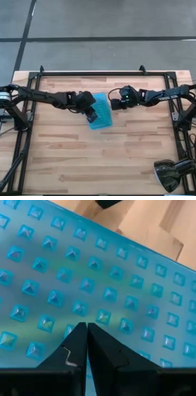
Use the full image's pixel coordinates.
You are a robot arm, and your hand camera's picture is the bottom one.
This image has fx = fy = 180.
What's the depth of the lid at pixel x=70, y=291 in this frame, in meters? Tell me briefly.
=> The depth of the lid at pixel x=70, y=291 is 0.120 meters.
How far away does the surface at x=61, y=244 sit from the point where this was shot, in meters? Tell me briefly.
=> The distance between the lens and the surface at x=61, y=244 is 0.124 meters.
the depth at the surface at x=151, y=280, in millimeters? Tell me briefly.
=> The distance from the camera to the surface at x=151, y=280 is 147 millimeters.
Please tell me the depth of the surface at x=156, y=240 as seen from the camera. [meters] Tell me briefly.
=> The distance from the camera to the surface at x=156, y=240 is 0.230 meters.
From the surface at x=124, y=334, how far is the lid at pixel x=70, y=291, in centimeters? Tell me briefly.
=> Between the surface at x=124, y=334 and the lid at pixel x=70, y=291, the distance is 4.8 centimeters.
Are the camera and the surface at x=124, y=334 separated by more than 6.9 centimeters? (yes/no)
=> Yes
